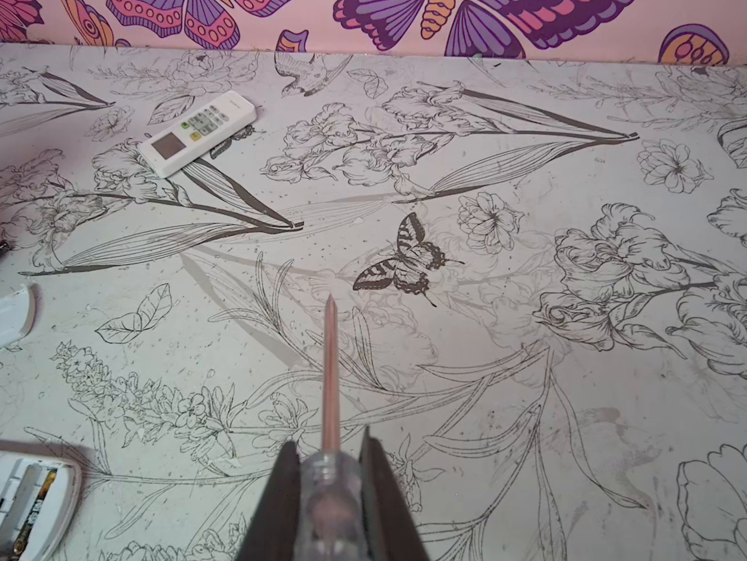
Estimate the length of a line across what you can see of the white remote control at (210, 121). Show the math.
Real size ≈ 12.8 cm
Endpoints: (149, 162), (246, 99)
Apparent size = √((246 − 149)² + (162 − 99)²) = 116 px
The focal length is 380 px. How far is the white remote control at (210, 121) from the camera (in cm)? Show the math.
Depth = focal length × real size ÷ apparent size = 380 × 12.8 ÷ 116 = 41.9 cm
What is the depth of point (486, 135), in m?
0.40
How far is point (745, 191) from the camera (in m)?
0.32
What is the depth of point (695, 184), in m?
0.33
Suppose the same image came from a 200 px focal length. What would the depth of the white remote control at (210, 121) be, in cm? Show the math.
Depth = focal length × real size ÷ apparent size = 200 × 12.8 ÷ 116 = 22.1 cm
